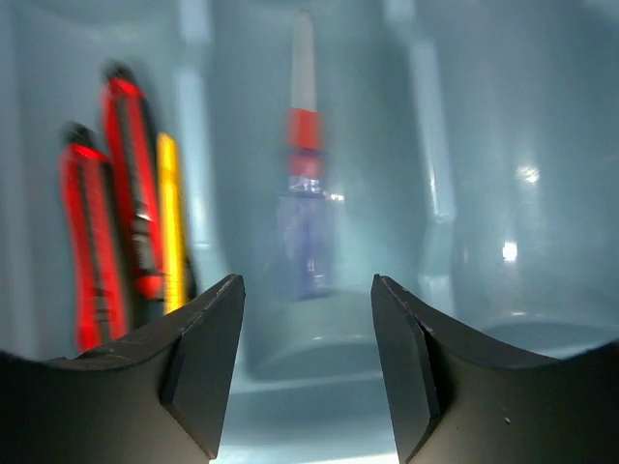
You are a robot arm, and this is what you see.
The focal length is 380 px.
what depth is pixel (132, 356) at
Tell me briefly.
That's 2.8 inches.
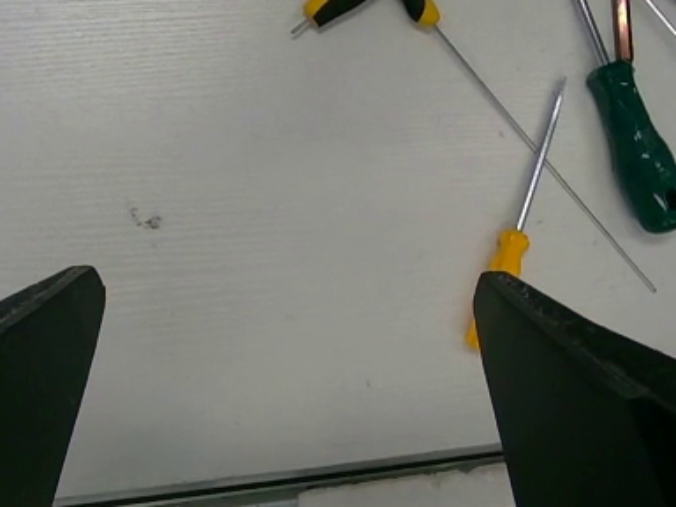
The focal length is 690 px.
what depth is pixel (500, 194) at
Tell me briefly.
That's 15.1 inches.
